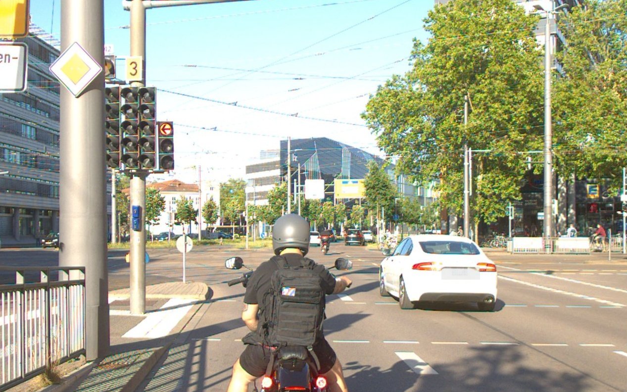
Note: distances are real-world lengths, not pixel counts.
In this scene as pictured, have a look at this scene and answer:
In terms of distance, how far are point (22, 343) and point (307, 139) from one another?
1217 inches

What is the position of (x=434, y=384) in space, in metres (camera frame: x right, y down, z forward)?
(1.22, 1.82, 8.07)

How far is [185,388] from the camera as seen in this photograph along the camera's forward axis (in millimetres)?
7622

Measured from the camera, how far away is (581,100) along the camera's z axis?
63.0 meters

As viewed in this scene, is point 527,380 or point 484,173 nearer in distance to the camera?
point 527,380

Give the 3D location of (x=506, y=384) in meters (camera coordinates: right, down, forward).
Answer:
(1.96, 1.82, 8.12)

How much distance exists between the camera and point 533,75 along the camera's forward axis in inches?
2424

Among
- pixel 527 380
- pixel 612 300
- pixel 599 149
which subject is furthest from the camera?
pixel 599 149

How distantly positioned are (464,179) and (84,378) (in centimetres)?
5875

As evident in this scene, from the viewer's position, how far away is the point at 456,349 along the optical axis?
34.4ft

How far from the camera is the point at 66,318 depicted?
7.45 meters

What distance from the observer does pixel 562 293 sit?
65.9ft

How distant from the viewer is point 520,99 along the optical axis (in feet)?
207

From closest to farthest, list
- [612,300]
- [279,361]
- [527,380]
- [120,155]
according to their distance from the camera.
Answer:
1. [279,361]
2. [527,380]
3. [120,155]
4. [612,300]

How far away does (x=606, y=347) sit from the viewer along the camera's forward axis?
429 inches

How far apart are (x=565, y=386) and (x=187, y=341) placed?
4.98 m

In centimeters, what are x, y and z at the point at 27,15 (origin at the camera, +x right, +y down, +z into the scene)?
(-186, -112, 520)

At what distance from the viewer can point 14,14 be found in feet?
17.0

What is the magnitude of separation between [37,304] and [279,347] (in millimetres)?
2157

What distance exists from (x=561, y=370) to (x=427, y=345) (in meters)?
2.16

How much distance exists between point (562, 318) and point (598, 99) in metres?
54.3

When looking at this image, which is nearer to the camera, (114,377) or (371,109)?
(114,377)

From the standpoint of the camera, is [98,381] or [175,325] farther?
[175,325]
